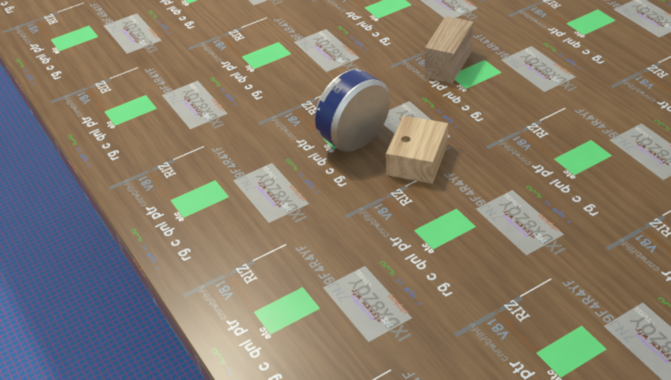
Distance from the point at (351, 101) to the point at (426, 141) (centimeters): 8.9 cm
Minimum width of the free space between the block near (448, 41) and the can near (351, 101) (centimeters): 9.5 cm
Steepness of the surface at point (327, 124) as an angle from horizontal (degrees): 79 degrees
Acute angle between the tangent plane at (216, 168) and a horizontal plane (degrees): 0 degrees
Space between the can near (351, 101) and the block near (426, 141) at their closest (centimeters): 1.6 cm
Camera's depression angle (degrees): 43 degrees
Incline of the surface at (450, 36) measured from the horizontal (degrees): 0 degrees
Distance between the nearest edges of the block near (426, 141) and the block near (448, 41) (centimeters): 10.7 cm
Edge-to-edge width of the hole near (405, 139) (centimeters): 1.0 cm
